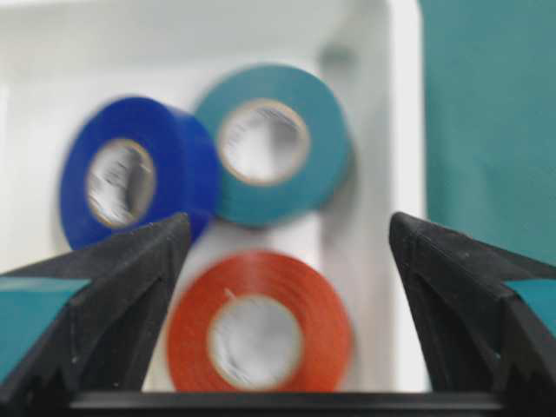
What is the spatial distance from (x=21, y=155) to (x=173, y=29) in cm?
10.0

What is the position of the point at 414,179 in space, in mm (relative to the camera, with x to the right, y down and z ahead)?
(52, -8, 199)

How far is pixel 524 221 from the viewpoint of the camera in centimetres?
22.9

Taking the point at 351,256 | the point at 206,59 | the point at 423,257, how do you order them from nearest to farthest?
the point at 423,257, the point at 351,256, the point at 206,59

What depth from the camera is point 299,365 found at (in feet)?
0.701

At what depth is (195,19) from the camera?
243mm

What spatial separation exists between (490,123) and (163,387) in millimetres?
180

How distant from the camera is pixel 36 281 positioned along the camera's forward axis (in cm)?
8.9

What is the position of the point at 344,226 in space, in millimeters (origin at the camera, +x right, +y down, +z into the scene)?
(33, 10, 240)

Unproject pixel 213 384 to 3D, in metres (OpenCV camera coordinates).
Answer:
(-0.021, 0.071, 0.218)

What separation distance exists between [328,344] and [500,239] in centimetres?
8.4

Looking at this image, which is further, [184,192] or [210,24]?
[210,24]

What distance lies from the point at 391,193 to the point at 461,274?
0.338ft

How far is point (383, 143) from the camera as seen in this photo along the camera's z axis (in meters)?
0.213

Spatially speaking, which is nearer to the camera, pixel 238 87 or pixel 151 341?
pixel 151 341

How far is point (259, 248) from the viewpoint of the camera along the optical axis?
24.6 cm

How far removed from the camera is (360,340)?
0.225 meters

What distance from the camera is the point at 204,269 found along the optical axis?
0.225 metres

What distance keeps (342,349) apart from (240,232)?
6.9 cm

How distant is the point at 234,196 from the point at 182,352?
0.065 metres

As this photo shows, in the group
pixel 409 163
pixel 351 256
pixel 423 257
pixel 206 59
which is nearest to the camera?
pixel 423 257

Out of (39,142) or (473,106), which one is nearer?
(473,106)

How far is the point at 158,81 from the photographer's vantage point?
0.885ft
